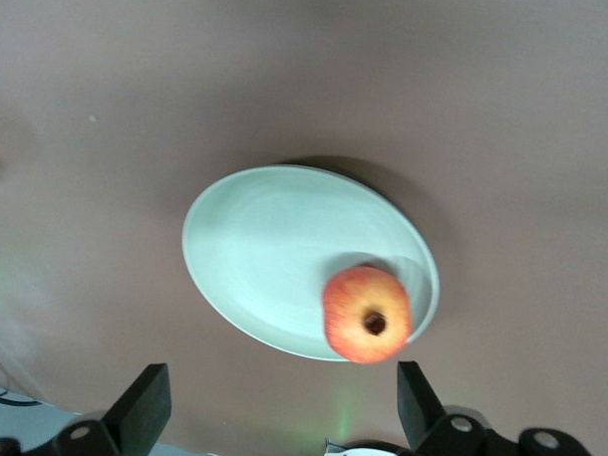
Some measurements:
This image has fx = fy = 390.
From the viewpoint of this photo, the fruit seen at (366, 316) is 285 millimeters away.
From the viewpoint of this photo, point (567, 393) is 365 millimeters away.
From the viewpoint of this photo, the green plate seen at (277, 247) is 352 millimeters away.
